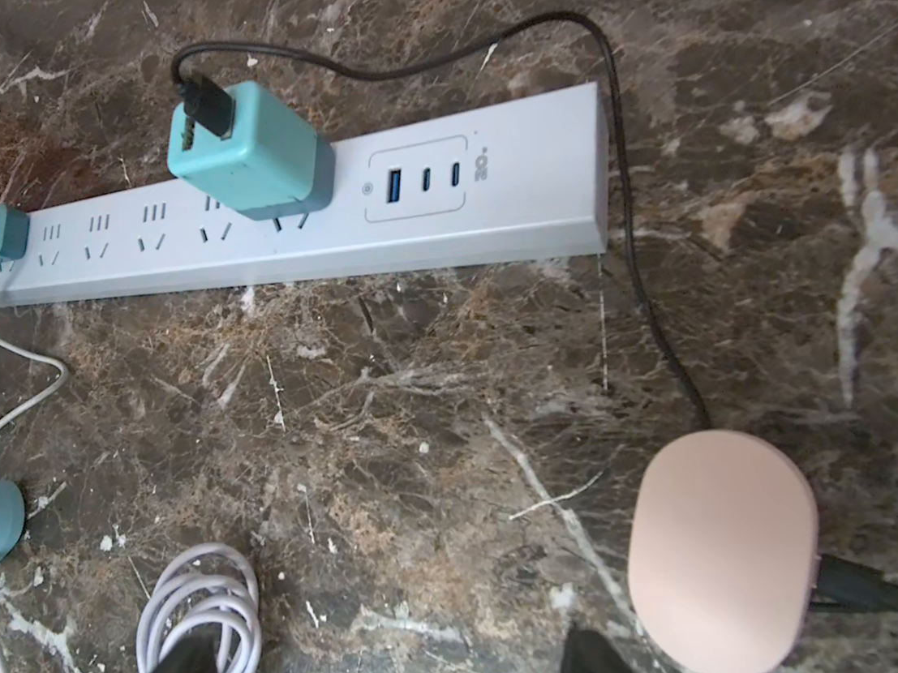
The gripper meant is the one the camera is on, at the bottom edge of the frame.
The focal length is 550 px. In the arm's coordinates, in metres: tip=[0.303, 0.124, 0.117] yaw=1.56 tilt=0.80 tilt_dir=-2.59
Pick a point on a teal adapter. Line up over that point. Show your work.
Teal adapter: pixel (263, 168)
Where the gripper would land: (538, 567)
Error right in the picture ~ -0.068 m
Error up in the picture ~ 0.121 m
Picture right, in the arm's axes = (cos(yaw), sin(yaw)) = (cos(1.56), sin(1.56)) = (0.011, 1.000)
Picture up, in the arm's axes = (-sin(yaw), cos(yaw)) = (-1.000, 0.011)
Move = error right * picture right + error up * picture up = -0.068 * (0.011, 1.000) + 0.121 * (-1.000, 0.011) = (-0.122, -0.067) m
Goal = tip + move = (0.303, 0.124) + (-0.122, -0.067) = (0.181, 0.057) m
Distance to move = sqrt((-0.122)**2 + (-0.067)**2) = 0.139 m
Already lined up (within 0.02 m)? 0.139 >= 0.02, so no
